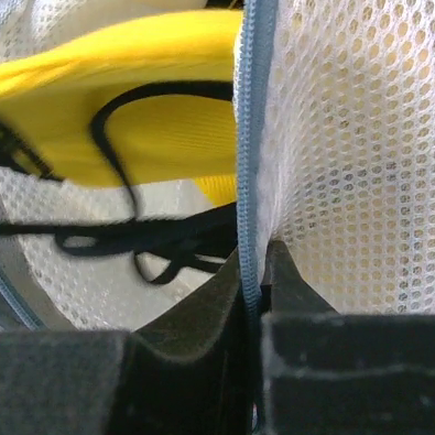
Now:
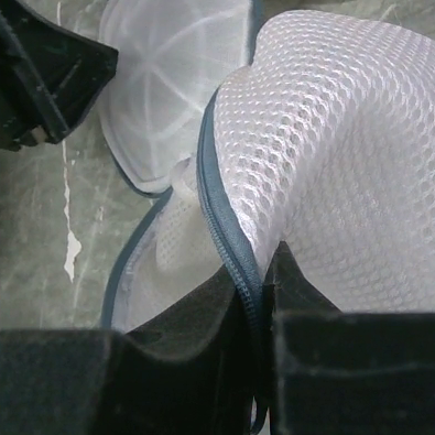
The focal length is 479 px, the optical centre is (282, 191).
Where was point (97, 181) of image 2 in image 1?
hidden
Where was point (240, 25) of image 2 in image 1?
out of view
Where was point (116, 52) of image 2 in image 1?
out of view
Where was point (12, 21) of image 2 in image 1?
out of view
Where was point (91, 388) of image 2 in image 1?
on the gripper
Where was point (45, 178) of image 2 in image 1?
hidden
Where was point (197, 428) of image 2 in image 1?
on the gripper
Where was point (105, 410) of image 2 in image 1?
on the gripper
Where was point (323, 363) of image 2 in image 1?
on the gripper
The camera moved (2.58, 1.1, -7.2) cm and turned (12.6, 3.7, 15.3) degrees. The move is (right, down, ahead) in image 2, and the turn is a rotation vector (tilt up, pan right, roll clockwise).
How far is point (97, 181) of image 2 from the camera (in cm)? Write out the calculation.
Match in image 1: hidden, so can't triangulate
Depth by eye ≈ 35.3 cm
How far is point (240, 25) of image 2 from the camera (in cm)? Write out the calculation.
Match in image 1: out of view, so can't triangulate
Depth by eye ≈ 24.8 cm
